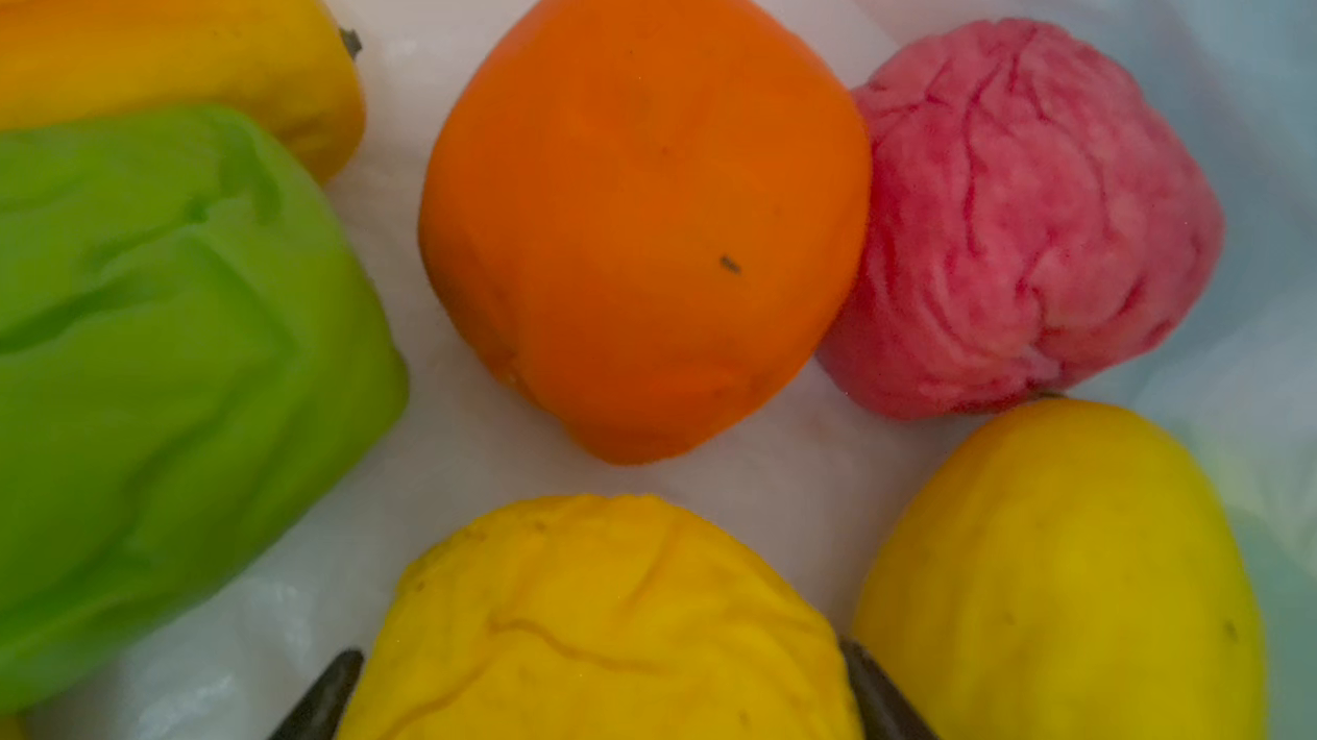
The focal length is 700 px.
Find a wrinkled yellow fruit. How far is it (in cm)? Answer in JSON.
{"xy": [593, 707], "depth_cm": 6.5}
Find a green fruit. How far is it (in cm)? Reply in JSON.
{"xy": [30, 384], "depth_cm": 7.6}
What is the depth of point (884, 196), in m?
0.122
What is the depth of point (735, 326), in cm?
10.1
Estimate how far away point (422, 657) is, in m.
0.070
